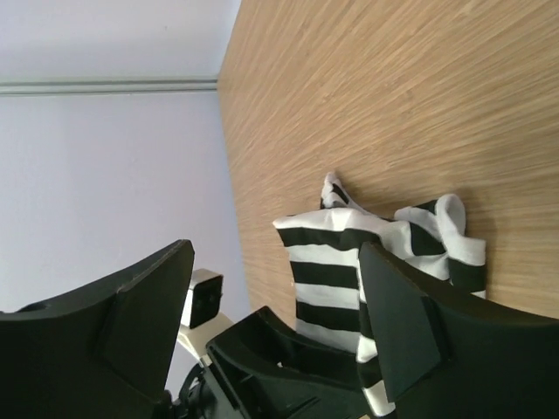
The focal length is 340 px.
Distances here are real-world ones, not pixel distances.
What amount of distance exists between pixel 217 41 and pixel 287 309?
529 mm

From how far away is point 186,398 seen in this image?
28.9cm

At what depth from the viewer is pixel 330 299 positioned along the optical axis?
28.0 centimetres

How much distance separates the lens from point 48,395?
6.3 cm

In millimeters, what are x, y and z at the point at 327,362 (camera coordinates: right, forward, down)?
(38, 277, 125)

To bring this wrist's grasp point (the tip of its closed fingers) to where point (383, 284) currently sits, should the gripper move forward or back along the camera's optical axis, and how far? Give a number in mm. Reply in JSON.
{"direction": "back", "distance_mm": 32}

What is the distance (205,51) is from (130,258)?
48.2 cm

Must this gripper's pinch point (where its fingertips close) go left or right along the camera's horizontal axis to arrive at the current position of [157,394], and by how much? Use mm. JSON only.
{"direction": "left", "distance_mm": 37}

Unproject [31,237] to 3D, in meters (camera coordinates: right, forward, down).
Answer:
(-0.532, 0.723, 0.061)

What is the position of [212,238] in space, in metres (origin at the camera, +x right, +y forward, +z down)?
(-0.166, 0.834, 0.072)

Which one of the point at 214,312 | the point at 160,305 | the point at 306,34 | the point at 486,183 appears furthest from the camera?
the point at 306,34

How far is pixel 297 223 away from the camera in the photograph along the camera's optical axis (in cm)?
28.1

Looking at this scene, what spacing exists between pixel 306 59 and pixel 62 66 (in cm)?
60.9

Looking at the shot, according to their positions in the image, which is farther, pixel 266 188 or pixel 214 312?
pixel 266 188

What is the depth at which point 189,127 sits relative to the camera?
0.843 metres

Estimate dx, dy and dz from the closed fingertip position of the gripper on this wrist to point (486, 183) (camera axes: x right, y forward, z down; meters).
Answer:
(0.107, 0.022, -0.031)

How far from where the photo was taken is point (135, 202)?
0.792 meters

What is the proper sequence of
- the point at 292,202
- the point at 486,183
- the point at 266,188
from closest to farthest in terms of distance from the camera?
the point at 486,183
the point at 292,202
the point at 266,188

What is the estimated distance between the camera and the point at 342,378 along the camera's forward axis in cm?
27.1

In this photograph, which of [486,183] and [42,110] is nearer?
[486,183]

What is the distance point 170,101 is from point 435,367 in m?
0.871

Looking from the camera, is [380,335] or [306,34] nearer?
[380,335]

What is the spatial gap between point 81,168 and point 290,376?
72.5 centimetres

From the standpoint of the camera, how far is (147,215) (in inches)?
31.36

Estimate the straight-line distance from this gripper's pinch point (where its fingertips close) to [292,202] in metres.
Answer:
0.284

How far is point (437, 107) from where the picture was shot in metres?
0.195

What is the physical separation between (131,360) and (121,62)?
770mm
